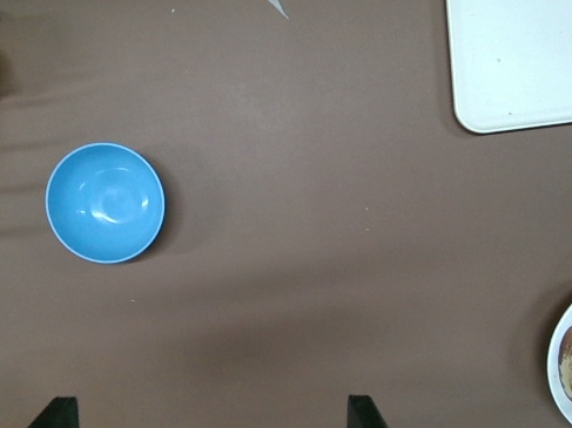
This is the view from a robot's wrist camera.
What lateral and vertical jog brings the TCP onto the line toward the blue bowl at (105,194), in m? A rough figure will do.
left 0.16 m; up 0.08 m
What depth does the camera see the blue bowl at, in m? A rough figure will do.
around 0.55 m
